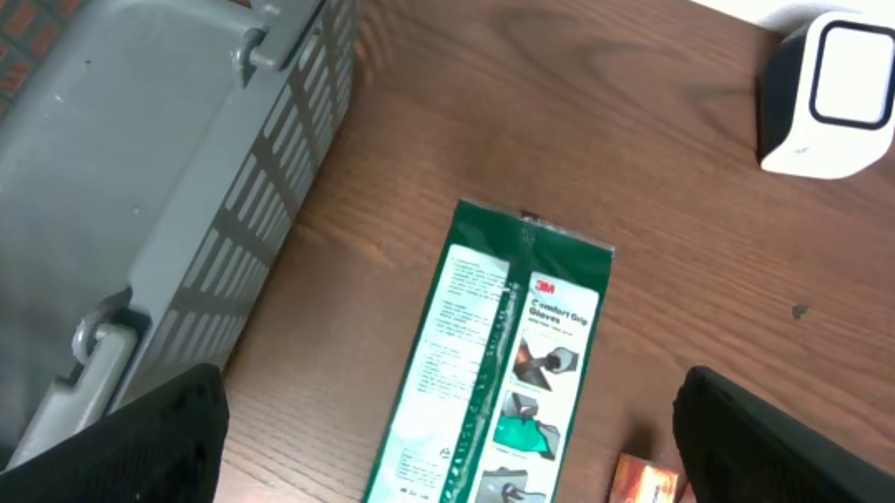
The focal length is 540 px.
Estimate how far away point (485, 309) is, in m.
0.431
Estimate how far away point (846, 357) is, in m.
0.457
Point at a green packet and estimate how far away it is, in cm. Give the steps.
Position in the image: (479, 434)
Edges: (411, 350), (578, 395)
Apparent span = √((578 - 411)² + (395 - 350)²) = 173 px
Actual span ≈ 13.5 cm
Distance from the camera = focal length × actual span / apparent span = 540 × 13.5 / 173 = 42.1 cm
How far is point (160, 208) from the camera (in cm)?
41.4
